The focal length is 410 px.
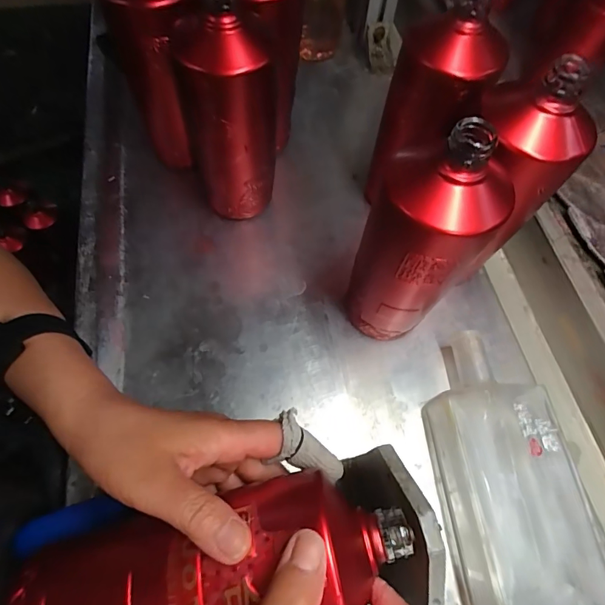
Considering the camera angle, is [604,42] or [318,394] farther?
[604,42]

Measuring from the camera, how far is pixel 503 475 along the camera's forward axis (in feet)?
1.031

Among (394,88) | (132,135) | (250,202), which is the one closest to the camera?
(394,88)

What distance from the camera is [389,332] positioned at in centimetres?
38.2

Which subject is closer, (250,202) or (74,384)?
(74,384)

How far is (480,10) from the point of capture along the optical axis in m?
0.311

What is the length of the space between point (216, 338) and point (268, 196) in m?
0.164

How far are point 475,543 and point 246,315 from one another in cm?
26.5

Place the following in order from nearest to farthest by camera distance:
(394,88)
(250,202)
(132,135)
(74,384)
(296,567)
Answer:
(296,567) < (74,384) < (394,88) < (250,202) < (132,135)

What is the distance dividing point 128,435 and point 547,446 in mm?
307

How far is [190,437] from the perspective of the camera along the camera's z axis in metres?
0.229

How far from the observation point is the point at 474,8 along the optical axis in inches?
12.26

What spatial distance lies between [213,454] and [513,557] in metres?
0.227

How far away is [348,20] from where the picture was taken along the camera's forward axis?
2.114ft

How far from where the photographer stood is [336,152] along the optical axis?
0.518m

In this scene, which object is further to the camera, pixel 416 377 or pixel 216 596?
pixel 416 377

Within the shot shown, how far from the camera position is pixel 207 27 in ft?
0.955

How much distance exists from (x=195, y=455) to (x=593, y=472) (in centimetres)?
38.0

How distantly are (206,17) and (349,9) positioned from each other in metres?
0.453

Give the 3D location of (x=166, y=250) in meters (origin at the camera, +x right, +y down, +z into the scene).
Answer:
(-0.145, -0.055, 0.428)

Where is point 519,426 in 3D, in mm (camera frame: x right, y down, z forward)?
(171, 98, 328)

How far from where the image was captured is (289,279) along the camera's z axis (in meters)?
0.426

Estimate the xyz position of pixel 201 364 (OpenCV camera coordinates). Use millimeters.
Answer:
(-95, 57, 379)
